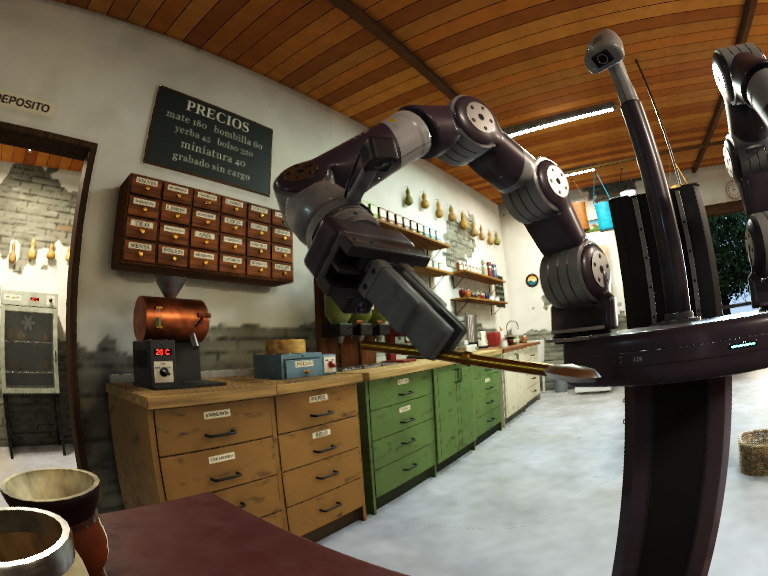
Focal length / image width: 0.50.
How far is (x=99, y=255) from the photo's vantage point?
1538 mm

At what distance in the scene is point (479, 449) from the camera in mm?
3134

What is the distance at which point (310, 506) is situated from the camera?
1.610m

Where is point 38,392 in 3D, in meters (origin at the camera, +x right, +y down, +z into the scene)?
(-3.130, 0.947, 2.414)

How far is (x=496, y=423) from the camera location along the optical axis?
359.1 centimetres

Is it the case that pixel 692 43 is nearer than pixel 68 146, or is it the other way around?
pixel 68 146

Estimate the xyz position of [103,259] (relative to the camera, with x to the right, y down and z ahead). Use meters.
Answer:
(-1.384, -0.141, 1.554)

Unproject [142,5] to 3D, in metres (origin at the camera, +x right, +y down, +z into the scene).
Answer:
(-1.425, -1.667, 1.527)

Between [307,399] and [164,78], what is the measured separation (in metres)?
2.069

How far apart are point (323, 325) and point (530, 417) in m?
2.997

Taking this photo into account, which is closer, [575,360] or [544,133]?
[575,360]

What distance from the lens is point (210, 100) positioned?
2151 millimetres

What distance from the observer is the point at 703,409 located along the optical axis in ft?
1.813

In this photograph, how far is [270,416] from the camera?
5.037 feet

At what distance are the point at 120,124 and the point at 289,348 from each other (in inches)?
61.50

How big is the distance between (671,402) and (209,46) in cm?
295.9

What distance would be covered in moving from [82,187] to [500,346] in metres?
4.243

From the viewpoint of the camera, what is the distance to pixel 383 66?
8.558ft

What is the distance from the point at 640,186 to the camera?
202.16 inches

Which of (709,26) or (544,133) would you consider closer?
(709,26)

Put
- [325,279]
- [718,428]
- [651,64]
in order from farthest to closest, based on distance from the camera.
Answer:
1. [651,64]
2. [718,428]
3. [325,279]

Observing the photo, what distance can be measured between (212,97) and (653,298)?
259.7 cm

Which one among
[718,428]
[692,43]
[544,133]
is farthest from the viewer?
[544,133]
